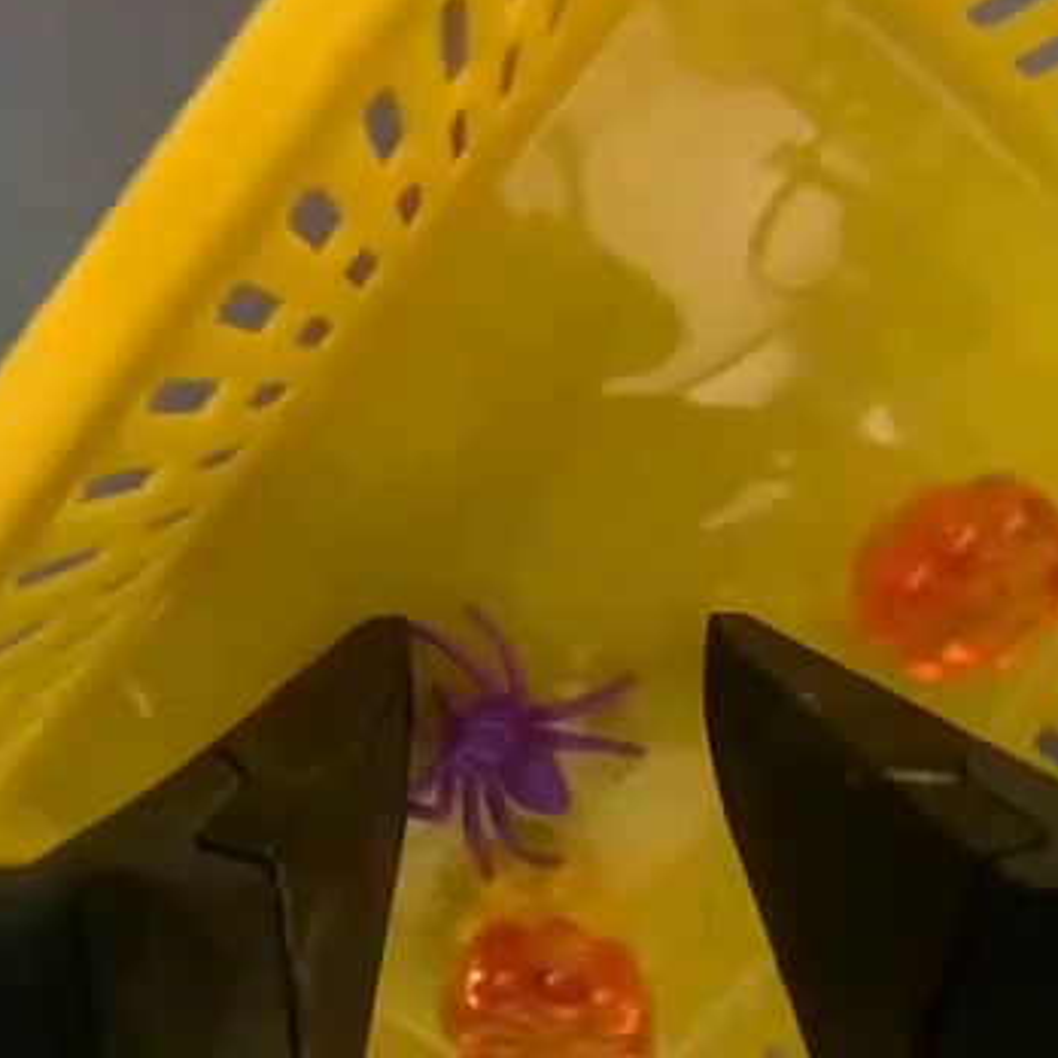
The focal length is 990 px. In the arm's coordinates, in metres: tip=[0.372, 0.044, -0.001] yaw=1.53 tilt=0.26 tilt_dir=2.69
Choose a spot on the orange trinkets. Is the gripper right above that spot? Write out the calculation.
Orange trinkets: at (965, 576)
Spot straight below the gripper: (544, 679)
Error right in the picture ≈ 0.045 m
Error up in the picture ≈ 0.012 m
Picture right, in the arm's axes = (cos(yaw), sin(yaw)) = (cos(1.53), sin(1.53)) = (0.041, 0.999)
Picture up, in the arm's axes = (-sin(yaw), cos(yaw)) = (-0.999, 0.041)
Move = error right × picture right + error up × picture up = 0.045 × (0.041, 0.999) + 0.012 × (-0.999, 0.041) = (-0.010, 0.045) m
Goal = tip + move = (0.372, 0.044) + (-0.010, 0.045) = (0.362, 0.089) m
Distance to move = √((-0.010)² + 0.045²) = 0.046 m
Lined up (within 0.02 m)? 0.046 ≥ 0.02, so no
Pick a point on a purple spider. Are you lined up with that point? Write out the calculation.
Purple spider: at (503, 737)
Spot straight below the gripper: (544, 679)
Error right in the picture ≈ -0.005 m
Error up in the picture ≈ -0.007 m
Picture right, in the arm's axes = (cos(yaw), sin(yaw)) = (cos(1.53), sin(1.53)) = (0.041, 0.999)
Picture up, in the arm's axes = (-sin(yaw), cos(yaw)) = (-0.999, 0.041)
Move = error right × picture right + error up × picture up = -0.005 × (0.041, 0.999) + (-0.007) × (-0.999, 0.041) = (0.007, -0.005) m
Goal = tip + move = (0.372, 0.044) + (0.007, -0.005) = (0.379, 0.039) m
Distance to move = √(0.007² + (-0.005)²) = 0.009 m
Lined up (within 0.02 m)? 0.009 < 0.02, so yes
